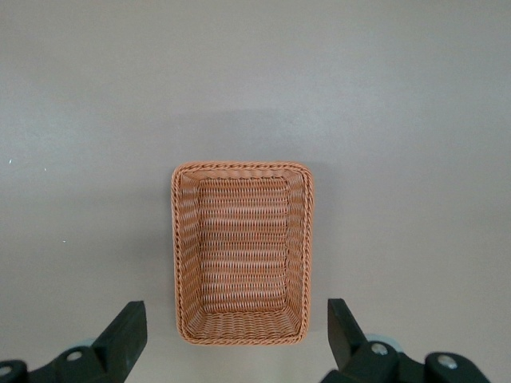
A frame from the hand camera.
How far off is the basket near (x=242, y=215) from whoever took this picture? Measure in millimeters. approximately 593 mm
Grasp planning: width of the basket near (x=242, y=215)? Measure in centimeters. approximately 23.9 cm
